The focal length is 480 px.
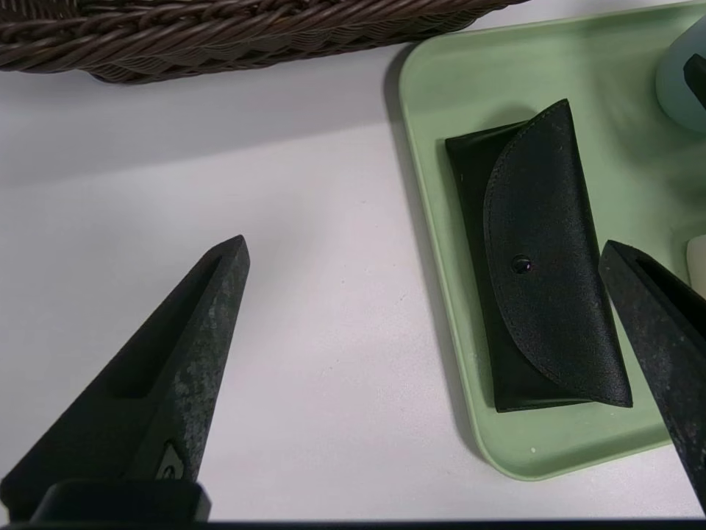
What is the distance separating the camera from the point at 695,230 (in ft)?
0.953

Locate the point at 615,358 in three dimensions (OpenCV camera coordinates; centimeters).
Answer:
(13.9, 4.9, 24.1)

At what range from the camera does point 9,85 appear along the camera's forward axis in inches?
11.23

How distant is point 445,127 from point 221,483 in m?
0.244

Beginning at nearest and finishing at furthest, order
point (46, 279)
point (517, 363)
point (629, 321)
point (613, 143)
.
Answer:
point (629, 321)
point (517, 363)
point (46, 279)
point (613, 143)

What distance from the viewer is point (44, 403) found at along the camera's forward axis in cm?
26.6

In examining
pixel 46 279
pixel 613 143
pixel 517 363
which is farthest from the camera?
pixel 613 143

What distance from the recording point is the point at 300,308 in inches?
10.90

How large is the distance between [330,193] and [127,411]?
0.222 metres

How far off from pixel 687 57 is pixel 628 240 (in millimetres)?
112

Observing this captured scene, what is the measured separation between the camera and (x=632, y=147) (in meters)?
0.295

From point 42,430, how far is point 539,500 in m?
0.281

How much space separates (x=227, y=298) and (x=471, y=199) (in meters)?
0.190

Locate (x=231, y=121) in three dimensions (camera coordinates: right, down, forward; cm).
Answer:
(-7.2, -8.5, 28.8)

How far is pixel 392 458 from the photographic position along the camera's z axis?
269mm

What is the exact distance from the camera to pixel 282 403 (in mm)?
270

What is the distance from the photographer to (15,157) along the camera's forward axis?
0.281m

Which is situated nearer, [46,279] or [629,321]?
[629,321]

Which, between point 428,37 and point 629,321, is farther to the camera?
point 428,37

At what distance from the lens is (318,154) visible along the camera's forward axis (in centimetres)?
28.8

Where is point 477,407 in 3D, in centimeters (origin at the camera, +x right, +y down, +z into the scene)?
(7.3, 8.3, 27.2)

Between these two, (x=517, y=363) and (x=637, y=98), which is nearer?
(x=517, y=363)

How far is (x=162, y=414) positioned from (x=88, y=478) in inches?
0.53
